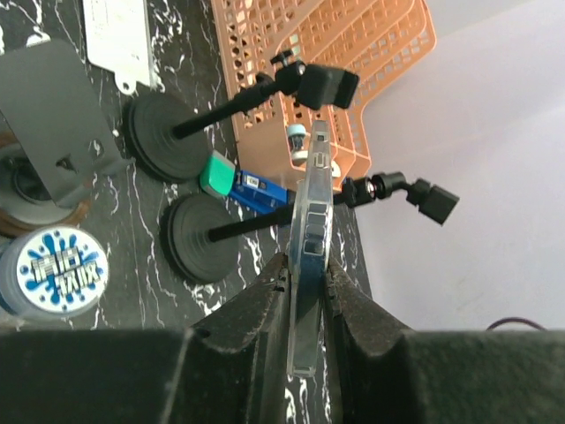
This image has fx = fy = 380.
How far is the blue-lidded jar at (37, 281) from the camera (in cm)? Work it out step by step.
Physical span ≈ 5.8 cm
Edges: (28, 234), (46, 321)
Span in the image = √((46 − 28)² + (321 − 234)²) = 89 px
Distance from the camera = focal length × physical span / span in the image = 380 × 5.8 / 89 = 24.8 cm
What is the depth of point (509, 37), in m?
0.789
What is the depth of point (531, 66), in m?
0.768
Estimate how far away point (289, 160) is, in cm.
52.5
